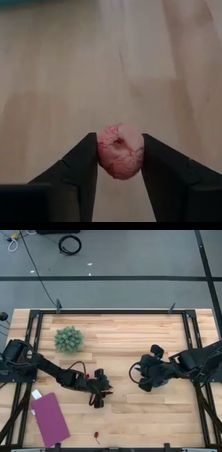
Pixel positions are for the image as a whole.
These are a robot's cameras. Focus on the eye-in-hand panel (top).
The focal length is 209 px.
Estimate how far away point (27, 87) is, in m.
0.168
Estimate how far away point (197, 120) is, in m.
0.157
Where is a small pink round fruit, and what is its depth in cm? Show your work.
Location: (120, 151)
Endpoints: (120, 124), (120, 180)
Span in pixels = 180 - 124 = 56 px
Real span ≈ 2.5 cm
Distance from the camera = focal length * real span / span in pixels = 209 * 2.5 / 56 = 9.3 cm
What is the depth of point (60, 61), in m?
0.185
